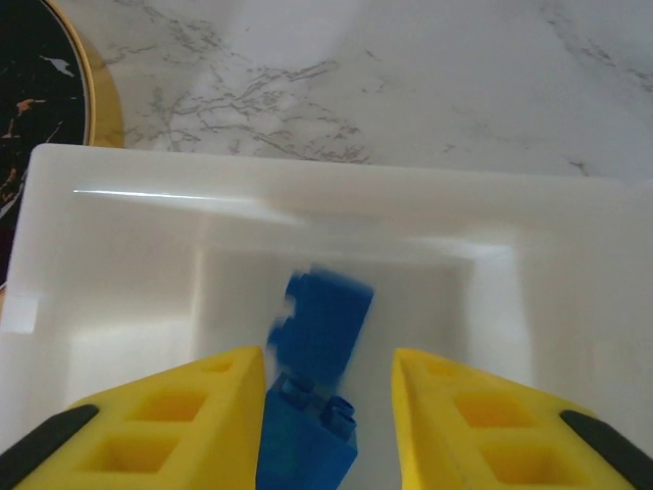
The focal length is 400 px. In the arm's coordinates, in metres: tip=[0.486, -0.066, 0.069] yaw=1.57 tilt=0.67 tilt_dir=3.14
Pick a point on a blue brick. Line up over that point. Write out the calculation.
Blue brick: at (306, 438)
Where the gripper would land: (329, 356)
Offset right in the picture ≈ -0.006 m
Offset up in the picture ≈ -0.024 m
Picture right, in the arm's axes = (cos(yaw), sin(yaw)) = (cos(1.57), sin(1.57)) = (0.001, 1.000)
Picture up, in the arm's axes = (-sin(yaw), cos(yaw)) = (-1.000, 0.001)
Move = offset right × picture right + offset up × picture up = -0.006 × (0.001, 1.000) + (-0.024) × (-1.000, 0.001) = (0.024, -0.006) m
New position = tip + move = (0.486, -0.066) + (0.024, -0.006) = (0.510, -0.072) m
Distance to move = √(0.024² + (-0.006)²) = 0.025 m
Lined up before the move (within 0.02 m)? 0.025 ≥ 0.02, so no
